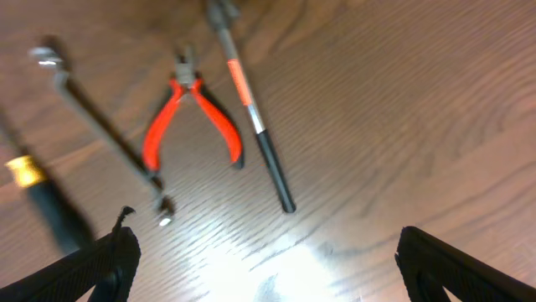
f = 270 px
In standard image pixel coordinates, would the check x(the screwdriver seen at (71, 231)) < x(the red-handled pliers seen at (187, 84)) pass? Answer: yes
From the camera's view, which way should the gripper move to reach the red-handled pliers seen at (187, 84): right or left? Answer: left
